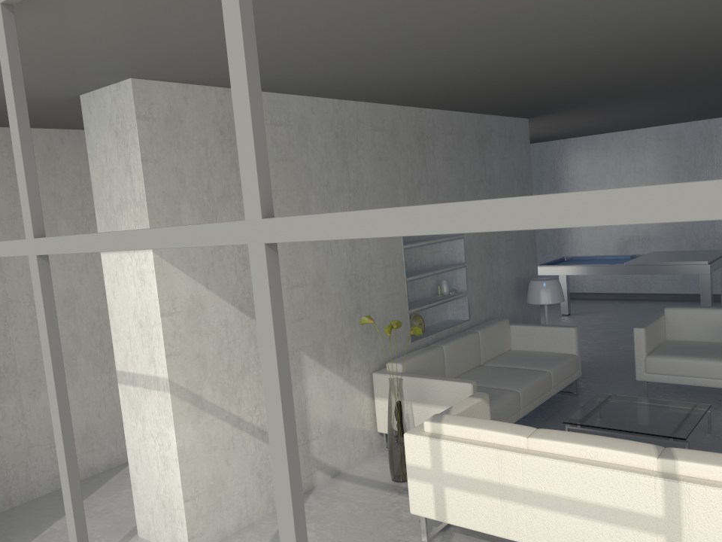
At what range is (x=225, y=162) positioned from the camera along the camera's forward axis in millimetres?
3746

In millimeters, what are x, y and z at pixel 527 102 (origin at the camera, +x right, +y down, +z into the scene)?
(1393, -1406, 5614)

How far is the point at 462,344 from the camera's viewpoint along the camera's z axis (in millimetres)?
5314

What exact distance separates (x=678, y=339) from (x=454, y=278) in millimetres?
1981

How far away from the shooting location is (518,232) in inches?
263

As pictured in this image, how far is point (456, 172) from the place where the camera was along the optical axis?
18.8ft

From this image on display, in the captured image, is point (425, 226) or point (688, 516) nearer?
point (425, 226)

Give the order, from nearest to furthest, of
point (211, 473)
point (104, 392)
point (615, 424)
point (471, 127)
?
point (211, 473) < point (615, 424) < point (104, 392) < point (471, 127)

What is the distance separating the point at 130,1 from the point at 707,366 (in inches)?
187

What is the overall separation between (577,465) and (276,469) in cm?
189

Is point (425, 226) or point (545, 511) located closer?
point (425, 226)

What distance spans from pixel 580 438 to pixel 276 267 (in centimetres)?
213

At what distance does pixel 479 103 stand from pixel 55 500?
427 cm

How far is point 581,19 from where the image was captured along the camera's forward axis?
298 centimetres

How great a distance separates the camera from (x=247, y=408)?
3856mm

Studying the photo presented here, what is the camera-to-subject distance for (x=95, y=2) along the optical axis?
2.15 meters

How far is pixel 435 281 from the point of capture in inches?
231

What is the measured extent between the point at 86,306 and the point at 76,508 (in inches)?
120

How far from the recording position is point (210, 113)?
367cm

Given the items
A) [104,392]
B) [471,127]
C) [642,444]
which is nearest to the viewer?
[642,444]

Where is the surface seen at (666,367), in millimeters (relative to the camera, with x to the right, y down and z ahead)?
(2411, 763, 5281)

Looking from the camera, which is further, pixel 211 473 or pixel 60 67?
pixel 211 473

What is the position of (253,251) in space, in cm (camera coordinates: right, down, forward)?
(-22, -4, 136)
